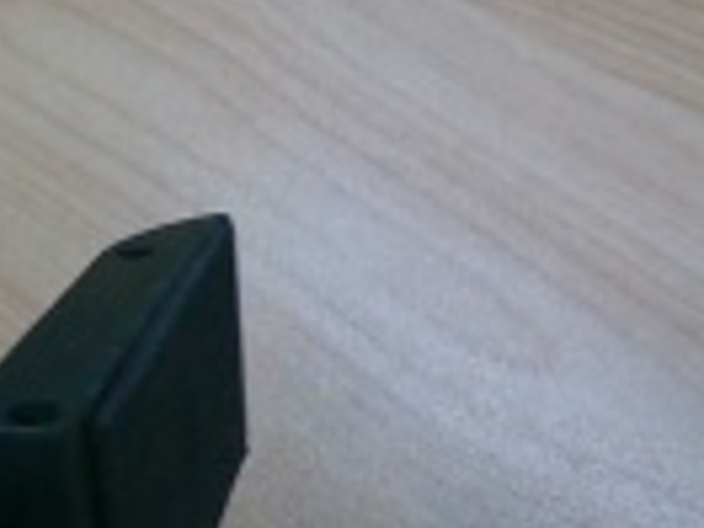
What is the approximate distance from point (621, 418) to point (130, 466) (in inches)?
3.02

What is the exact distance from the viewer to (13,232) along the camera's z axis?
0.156 m

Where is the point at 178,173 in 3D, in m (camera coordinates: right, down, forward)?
(-0.023, -0.012, 0.161)

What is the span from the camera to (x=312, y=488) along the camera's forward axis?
133mm

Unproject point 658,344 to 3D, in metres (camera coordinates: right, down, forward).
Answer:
(0.038, 0.010, 0.142)

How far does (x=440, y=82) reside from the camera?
168mm

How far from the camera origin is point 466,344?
5.63 inches

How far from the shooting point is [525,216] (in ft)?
0.504

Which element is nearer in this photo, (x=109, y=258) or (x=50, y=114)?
(x=109, y=258)

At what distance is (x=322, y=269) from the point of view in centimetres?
15.0

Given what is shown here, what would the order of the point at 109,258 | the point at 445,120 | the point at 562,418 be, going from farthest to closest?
the point at 445,120
the point at 562,418
the point at 109,258

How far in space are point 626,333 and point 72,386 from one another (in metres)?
0.086

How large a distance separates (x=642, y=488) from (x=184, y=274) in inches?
2.61

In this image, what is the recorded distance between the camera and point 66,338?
8.0 centimetres

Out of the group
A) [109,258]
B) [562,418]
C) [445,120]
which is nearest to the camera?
[109,258]

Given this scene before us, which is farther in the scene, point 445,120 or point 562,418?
point 445,120

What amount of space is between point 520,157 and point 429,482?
5.0 centimetres

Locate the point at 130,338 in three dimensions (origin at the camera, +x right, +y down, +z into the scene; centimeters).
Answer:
(-1.4, 0.5, 8.0)

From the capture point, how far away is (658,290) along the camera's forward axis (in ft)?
0.479

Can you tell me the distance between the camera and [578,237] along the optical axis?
5.96 inches

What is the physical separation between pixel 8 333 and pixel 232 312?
2.27 inches

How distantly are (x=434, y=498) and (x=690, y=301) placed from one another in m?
0.042

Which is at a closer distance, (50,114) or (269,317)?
(269,317)
